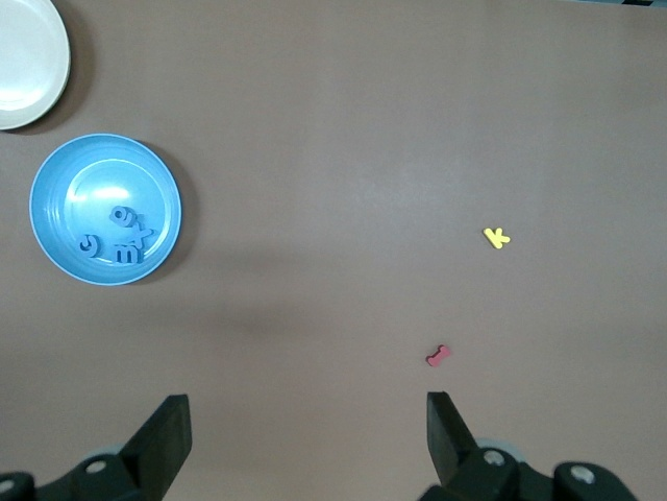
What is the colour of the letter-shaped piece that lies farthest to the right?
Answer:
Yellow
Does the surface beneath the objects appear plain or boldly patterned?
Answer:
The surface appears plain, with no bold pattern.
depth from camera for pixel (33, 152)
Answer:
The depth is 544 millimetres.
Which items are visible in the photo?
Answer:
The photo shows two plates, several small letter-shaped pieces and the dark fingers of a gripper on a plain surface.
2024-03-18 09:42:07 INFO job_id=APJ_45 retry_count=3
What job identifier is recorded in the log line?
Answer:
The recorded job identifier is APJ_45.
